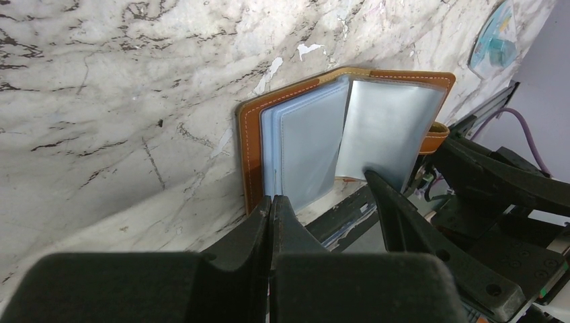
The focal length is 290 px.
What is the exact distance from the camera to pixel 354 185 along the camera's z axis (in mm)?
318

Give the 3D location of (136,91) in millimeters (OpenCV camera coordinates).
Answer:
(-58, -28, 111)

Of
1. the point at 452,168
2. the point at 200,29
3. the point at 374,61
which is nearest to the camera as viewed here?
the point at 200,29

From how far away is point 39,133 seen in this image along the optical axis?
9.7 cm

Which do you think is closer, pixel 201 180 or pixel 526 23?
pixel 201 180

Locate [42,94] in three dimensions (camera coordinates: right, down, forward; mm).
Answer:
(-78, -22, 92)

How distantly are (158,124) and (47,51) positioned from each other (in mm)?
44

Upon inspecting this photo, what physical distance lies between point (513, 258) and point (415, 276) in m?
0.217

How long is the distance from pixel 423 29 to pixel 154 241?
25.1 centimetres

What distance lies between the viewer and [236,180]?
179 mm

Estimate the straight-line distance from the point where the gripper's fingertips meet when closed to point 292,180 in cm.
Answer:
4.7

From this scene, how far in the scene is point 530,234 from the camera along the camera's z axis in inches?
8.11

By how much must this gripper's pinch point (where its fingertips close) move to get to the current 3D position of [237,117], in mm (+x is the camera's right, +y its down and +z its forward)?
(-19, -43, 3)

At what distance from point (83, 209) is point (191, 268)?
11.7cm

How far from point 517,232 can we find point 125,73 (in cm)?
26.5

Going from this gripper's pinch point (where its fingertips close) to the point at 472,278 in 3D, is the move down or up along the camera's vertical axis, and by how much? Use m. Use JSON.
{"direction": "down", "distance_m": 0.052}

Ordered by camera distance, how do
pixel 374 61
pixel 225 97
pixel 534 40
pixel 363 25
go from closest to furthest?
pixel 225 97 → pixel 363 25 → pixel 374 61 → pixel 534 40

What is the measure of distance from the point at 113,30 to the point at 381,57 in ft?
0.583

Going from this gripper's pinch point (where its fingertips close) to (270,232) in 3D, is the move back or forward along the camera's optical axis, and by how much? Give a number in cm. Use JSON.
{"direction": "back", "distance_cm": 4.9}

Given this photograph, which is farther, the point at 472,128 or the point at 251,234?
the point at 472,128

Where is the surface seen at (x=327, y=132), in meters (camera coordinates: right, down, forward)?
(0.027, -0.022, 0.195)

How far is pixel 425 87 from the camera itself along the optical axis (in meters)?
0.178

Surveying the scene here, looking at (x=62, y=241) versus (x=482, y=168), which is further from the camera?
(x=482, y=168)

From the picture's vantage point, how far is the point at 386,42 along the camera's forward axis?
0.208 m

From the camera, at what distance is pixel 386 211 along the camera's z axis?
0.239 m

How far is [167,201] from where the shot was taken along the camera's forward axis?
0.150m

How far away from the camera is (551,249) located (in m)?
0.190
